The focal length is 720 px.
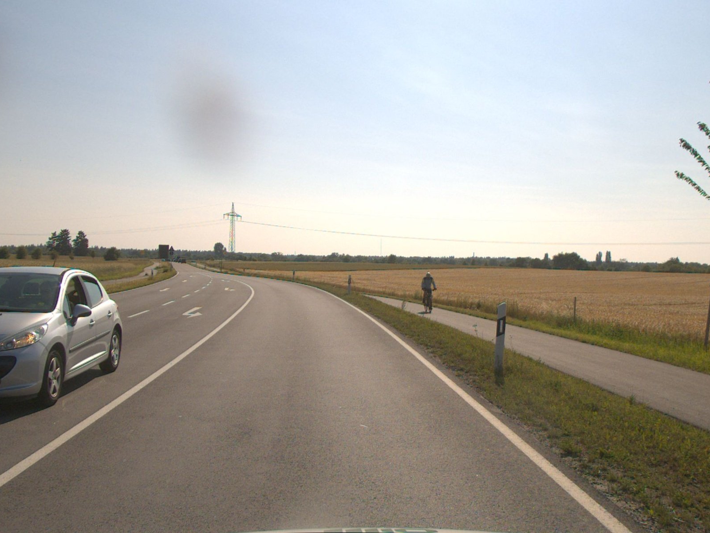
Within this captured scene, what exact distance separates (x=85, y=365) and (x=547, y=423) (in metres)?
5.62

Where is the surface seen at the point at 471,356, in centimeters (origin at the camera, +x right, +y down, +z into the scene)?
(193, 144, 1200)

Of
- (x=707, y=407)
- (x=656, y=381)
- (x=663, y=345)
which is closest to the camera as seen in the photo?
(x=707, y=407)

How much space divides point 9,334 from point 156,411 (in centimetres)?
172

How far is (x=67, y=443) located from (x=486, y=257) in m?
6.72

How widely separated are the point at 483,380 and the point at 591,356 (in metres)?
6.93

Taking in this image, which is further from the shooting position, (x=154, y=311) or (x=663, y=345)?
(x=154, y=311)

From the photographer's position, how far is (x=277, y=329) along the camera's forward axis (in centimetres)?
1724

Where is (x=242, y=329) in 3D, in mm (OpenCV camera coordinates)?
(-2708, 1442, 17156)

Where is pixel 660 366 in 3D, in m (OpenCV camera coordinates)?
(6.08, 1.89, 14.42)

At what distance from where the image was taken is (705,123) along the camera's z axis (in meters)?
17.5

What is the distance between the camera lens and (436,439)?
6427 mm

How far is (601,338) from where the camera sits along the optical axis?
1992 centimetres

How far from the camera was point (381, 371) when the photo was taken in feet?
35.2

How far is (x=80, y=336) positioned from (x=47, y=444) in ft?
9.10

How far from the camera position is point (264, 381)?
9.56 m

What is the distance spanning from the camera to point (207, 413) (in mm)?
7609

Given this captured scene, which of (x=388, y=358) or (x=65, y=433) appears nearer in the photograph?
(x=65, y=433)

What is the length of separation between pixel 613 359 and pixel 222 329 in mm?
8861

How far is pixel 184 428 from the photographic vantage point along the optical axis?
6.80 m

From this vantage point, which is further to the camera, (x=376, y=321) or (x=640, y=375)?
(x=376, y=321)

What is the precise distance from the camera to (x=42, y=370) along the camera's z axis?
7.56 m

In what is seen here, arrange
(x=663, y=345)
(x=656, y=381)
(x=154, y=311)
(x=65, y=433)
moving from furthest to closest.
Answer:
1. (x=154, y=311)
2. (x=663, y=345)
3. (x=656, y=381)
4. (x=65, y=433)
